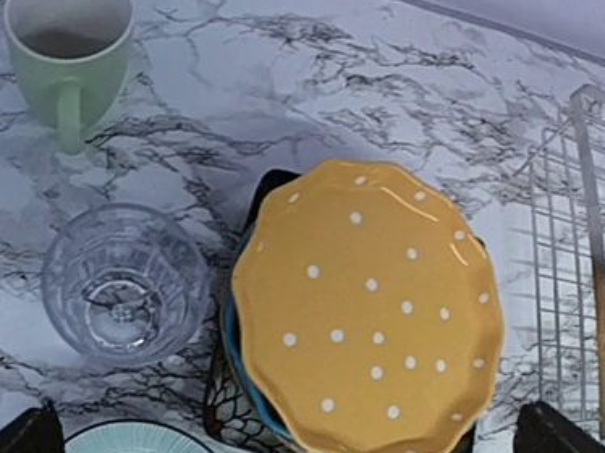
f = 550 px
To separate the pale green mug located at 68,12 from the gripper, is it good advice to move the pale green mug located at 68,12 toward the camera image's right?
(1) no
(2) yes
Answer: (1) no
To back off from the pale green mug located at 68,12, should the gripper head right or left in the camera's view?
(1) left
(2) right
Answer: (2) right
